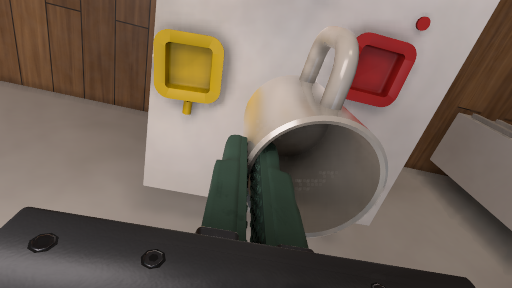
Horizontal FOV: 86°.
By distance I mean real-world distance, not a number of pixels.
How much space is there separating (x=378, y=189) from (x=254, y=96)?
0.335 feet

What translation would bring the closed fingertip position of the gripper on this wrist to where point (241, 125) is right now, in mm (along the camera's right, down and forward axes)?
(-28, -46, 442)

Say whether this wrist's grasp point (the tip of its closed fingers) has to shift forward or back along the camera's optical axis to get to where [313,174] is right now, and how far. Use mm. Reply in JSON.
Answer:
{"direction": "forward", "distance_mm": 48}

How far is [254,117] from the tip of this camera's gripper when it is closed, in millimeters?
23

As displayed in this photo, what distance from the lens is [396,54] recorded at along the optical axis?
529 millimetres

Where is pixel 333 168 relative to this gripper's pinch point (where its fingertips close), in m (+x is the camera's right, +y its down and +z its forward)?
(0.058, 0.012, 0.038)

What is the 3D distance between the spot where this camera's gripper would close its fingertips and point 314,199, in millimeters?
59

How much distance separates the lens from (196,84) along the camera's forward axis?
21.57 inches

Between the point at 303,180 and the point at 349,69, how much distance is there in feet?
0.316

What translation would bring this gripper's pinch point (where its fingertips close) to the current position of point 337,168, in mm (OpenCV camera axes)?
(60, 12, 35)

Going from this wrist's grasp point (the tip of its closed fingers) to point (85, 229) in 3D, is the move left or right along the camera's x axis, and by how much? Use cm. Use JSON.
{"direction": "left", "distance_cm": 3.2}

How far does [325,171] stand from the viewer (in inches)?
7.70

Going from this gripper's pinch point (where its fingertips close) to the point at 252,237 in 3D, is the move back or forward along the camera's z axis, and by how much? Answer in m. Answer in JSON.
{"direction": "back", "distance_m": 0.047}

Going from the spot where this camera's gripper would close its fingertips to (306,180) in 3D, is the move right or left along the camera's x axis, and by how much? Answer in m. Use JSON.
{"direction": "right", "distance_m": 0.041}

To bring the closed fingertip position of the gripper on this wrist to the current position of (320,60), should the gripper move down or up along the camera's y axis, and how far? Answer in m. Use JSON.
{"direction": "up", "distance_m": 0.058}

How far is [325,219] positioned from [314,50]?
10.3 centimetres

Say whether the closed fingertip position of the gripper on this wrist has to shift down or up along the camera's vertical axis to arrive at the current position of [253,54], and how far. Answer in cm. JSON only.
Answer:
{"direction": "up", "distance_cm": 17.8}

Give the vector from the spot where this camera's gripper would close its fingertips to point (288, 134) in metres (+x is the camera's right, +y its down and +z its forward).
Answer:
(0.030, -0.013, 0.068)

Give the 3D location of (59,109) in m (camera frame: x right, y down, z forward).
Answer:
(-0.848, -0.149, 1.177)

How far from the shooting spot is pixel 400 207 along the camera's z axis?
115.6cm
